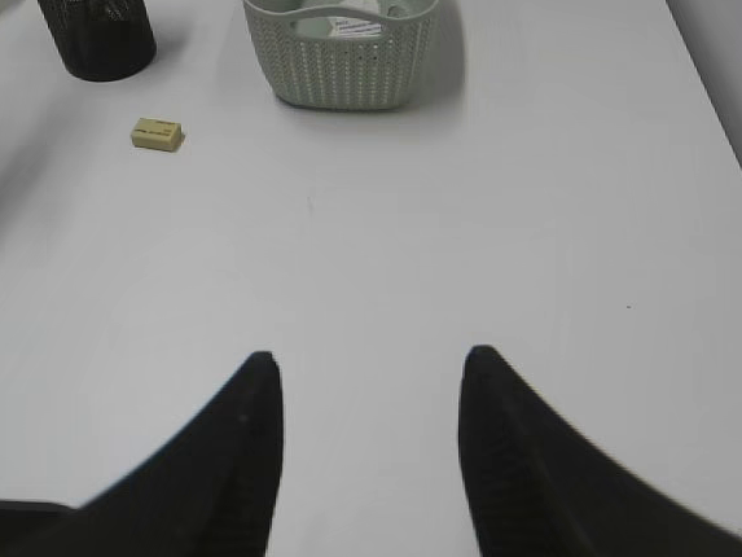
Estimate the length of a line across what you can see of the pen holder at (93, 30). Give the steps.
True size ≈ 7.6 cm
Edge pixels: (51, 36), (145, 9)
Size in the image = √((145 − 51)² + (36 − 9)²) = 98 px
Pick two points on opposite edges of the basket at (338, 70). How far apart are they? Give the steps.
True size ≈ 13.5 cm
Edge pixels: (254, 45), (433, 45)
Size in the image = 433 − 254 = 179 px
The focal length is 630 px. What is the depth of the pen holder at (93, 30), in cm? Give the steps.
Depth = focal length × true size ÷ size in the image = 630 × 7.6 ÷ 98 = 48.9 cm
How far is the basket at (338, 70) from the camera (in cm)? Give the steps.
Depth = focal length × true size ÷ size in the image = 630 × 13.5 ÷ 179 = 47.5 cm
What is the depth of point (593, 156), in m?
0.498
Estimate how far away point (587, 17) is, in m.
0.613
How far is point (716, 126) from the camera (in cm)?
52.3
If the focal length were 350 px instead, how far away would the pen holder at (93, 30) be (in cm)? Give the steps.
Depth = focal length × true size ÷ size in the image = 350 × 7.6 ÷ 98 = 27.1 cm
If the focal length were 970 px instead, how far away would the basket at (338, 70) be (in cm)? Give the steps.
Depth = focal length × true size ÷ size in the image = 970 × 13.5 ÷ 179 = 73.2 cm
